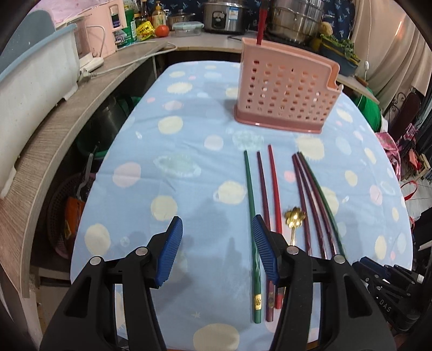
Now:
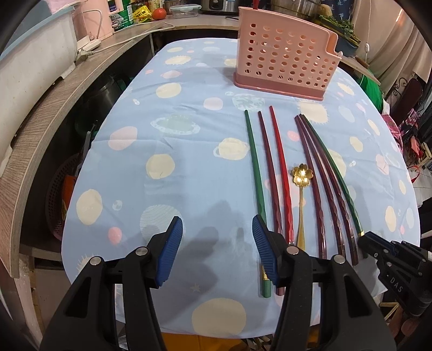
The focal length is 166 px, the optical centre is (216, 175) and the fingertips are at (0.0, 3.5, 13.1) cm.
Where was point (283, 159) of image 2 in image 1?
[278, 201]
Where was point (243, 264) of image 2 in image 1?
[237, 296]
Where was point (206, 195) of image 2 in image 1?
[206, 237]
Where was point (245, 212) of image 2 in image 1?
[241, 252]
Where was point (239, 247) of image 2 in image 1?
[234, 282]
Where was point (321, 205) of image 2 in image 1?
[311, 244]
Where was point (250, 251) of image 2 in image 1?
[244, 285]
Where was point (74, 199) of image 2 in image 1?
[82, 230]
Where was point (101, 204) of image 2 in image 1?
[109, 239]
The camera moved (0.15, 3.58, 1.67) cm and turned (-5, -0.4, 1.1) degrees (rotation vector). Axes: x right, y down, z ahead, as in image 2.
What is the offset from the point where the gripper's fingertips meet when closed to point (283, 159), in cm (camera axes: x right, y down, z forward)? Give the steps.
In image 1: (278, 201)
Lens distortion: too large to triangulate
Estimated depth ≈ 19.4 cm
Right of the camera ≈ 8.4 cm
Down from the camera ≈ -2.0 cm
Offset = (right, down, depth) - fingertips = (8.4, -2.0, 19.4) - (0.0, 3.5, 13.1) = (8.4, -5.5, 6.3) cm
Between the fingers? no
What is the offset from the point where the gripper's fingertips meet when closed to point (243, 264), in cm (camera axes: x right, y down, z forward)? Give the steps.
In image 1: (237, 296)
Lens distortion: too large to triangulate
Estimated depth ≈ 14.2 cm
Right of the camera ≈ 2.6 cm
Down from the camera ≈ 8.5 cm
Offset = (right, down, depth) - fingertips = (2.6, 8.5, 14.2) - (0.0, 3.5, 13.1) = (2.6, 5.0, 1.1) cm
Between the fingers? no
